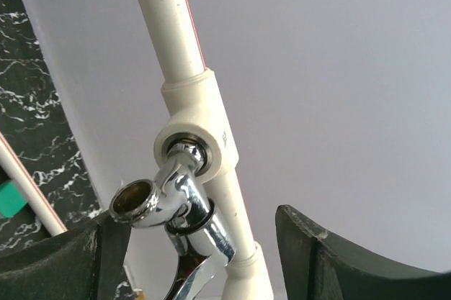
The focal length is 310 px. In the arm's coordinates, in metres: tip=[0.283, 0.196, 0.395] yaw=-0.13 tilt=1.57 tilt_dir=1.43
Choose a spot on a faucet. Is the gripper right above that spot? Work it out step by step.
Faucet: pixel (180, 211)
Spot straight below the gripper: (201, 209)
Error right in the image ≈ -0.012 m
Error up in the image ≈ -0.007 m
Image right, in the arm's axes = (cos(yaw), sin(yaw)) = (cos(-0.13), sin(-0.13)) = (0.992, -0.130)
Image up, in the arm's axes = (-sin(yaw), cos(yaw)) = (0.130, 0.992)
Move = error right × image right + error up × image up = -0.012 × (0.992, -0.130) + (-0.007) × (0.130, 0.992) = (-0.013, -0.005) m
New position = tip + move = (0.283, 0.196) + (-0.013, -0.005) = (0.270, 0.191) m
Distance to move = √((-0.013)² + (-0.005)²) = 0.014 m
Lined up (within 0.02 m)? 0.014 < 0.02, so yes
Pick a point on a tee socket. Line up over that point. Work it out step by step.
Tee socket: pixel (200, 134)
Spot straight below the gripper: (201, 209)
Error right in the image ≈ -0.013 m
Error up in the image ≈ 0.038 m
Image right, in the arm's axes = (cos(yaw), sin(yaw)) = (cos(-0.13), sin(-0.13)) = (0.992, -0.130)
Image up, in the arm's axes = (-sin(yaw), cos(yaw)) = (0.130, 0.992)
Move = error right × image right + error up × image up = -0.013 × (0.992, -0.130) + 0.038 × (0.130, 0.992) = (-0.008, 0.039) m
New position = tip + move = (0.283, 0.196) + (-0.008, 0.039) = (0.275, 0.235) m
Distance to move = √((-0.008)² + 0.039²) = 0.040 m
Lined up before moving (within 0.02 m)? 0.040 ≥ 0.02, so no
